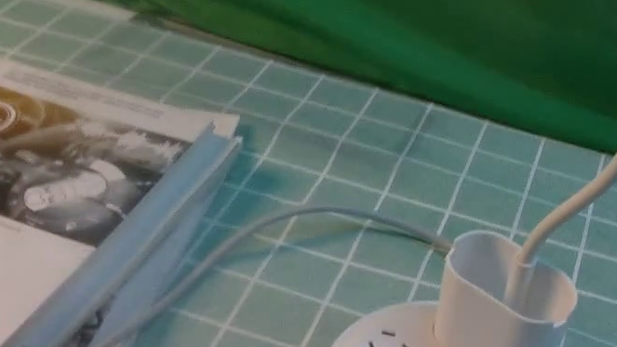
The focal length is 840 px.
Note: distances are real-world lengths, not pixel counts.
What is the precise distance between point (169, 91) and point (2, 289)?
248 mm

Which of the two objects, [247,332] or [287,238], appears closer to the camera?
[247,332]

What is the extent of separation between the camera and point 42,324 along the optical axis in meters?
0.447

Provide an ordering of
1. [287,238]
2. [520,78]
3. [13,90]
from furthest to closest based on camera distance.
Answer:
1. [520,78]
2. [13,90]
3. [287,238]

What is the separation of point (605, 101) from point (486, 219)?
0.143 m

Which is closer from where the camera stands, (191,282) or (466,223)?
(191,282)

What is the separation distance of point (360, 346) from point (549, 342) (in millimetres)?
100

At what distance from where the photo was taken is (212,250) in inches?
20.94

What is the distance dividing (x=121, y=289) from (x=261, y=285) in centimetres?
8.0

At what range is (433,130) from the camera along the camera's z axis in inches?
25.28

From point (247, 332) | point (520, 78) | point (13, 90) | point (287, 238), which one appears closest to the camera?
point (247, 332)

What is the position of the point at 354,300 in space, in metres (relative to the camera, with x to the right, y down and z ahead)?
(0.027, 0.077, 0.508)

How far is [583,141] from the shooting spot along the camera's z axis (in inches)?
24.93

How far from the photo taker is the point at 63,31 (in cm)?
71.2

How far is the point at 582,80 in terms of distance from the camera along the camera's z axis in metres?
0.621

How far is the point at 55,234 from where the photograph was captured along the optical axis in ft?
1.578

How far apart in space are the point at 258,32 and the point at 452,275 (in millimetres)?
356

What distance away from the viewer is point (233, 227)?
551mm

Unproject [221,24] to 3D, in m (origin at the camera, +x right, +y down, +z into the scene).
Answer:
(-0.072, -0.124, 0.719)

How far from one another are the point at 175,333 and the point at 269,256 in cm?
7.9

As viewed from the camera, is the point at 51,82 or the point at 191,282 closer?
the point at 191,282

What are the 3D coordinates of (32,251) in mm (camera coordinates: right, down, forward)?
(-148, 42, 470)

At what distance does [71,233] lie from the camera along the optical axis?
483 mm
